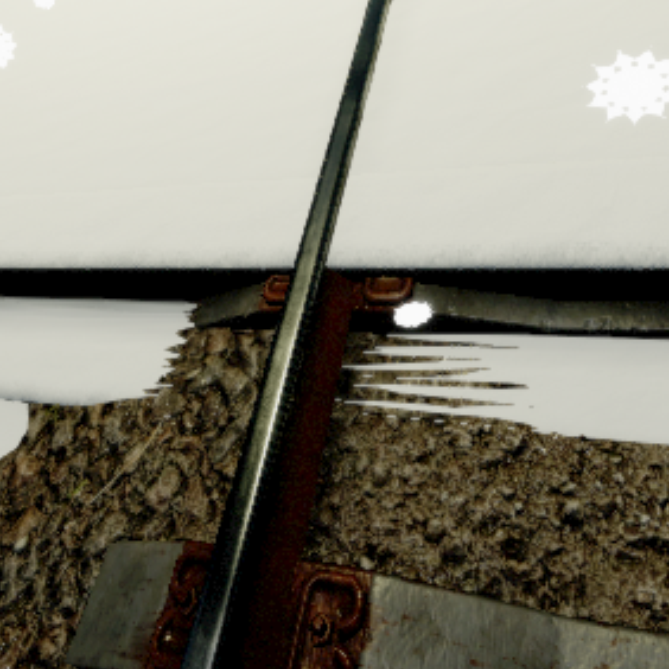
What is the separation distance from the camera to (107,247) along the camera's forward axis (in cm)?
243

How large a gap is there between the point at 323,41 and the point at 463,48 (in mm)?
597

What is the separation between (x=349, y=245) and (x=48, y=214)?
1.19 m

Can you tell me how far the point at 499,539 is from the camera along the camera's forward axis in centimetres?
183

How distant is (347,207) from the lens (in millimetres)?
2258

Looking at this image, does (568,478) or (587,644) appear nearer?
(587,644)

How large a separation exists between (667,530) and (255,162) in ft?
5.22

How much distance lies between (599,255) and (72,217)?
170cm

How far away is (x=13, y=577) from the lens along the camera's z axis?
2041mm

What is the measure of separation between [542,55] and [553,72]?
0.11 metres

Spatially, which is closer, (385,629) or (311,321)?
(385,629)

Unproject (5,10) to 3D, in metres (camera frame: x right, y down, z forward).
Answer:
(-2.05, -2.03, 4.26)

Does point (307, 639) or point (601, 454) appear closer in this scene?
point (307, 639)

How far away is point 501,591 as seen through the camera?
176 centimetres

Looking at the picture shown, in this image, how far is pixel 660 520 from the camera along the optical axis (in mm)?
1789

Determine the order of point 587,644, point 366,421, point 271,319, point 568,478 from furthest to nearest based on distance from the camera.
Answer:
point 271,319 → point 366,421 → point 568,478 → point 587,644

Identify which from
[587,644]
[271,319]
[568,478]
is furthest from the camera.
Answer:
[271,319]

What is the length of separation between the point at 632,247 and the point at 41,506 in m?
1.71

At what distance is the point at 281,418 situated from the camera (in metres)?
1.81

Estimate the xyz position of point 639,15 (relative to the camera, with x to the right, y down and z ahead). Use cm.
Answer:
(99, -107, 260)

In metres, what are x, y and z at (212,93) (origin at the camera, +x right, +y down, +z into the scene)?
(-0.50, -0.99, 2.97)

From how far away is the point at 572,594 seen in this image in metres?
1.73

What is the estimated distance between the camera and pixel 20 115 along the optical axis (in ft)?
10.8
